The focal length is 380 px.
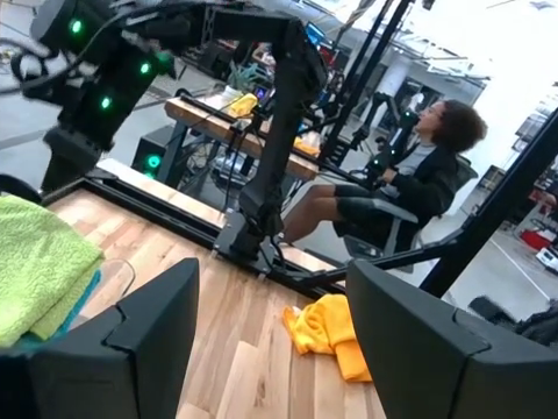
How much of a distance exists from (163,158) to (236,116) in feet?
1.54

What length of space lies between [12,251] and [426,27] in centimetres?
530.5

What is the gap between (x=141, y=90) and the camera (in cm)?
40.2

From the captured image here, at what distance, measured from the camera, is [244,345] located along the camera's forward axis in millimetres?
593

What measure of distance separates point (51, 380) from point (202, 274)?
2.247 feet

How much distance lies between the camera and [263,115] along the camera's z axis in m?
1.93

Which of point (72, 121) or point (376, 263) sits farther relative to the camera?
point (376, 263)

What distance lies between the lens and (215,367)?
52.6 cm

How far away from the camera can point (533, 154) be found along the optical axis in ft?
2.10

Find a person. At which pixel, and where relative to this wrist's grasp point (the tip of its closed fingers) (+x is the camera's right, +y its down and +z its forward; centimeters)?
[417, 164], offset (70.0, -24.7, 187.0)

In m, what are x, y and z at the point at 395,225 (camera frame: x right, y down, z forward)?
(0.611, 0.083, 2.047)

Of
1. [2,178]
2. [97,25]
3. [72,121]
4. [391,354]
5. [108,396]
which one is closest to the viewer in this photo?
[108,396]

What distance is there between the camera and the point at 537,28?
177.81 inches

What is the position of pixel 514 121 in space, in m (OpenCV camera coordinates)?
(2.848, -1.067, 4.822)

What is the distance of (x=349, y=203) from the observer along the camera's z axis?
2.08 meters

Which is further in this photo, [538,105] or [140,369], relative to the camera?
[538,105]

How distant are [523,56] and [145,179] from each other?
16.975ft

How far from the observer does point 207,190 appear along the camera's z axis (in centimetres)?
297.3
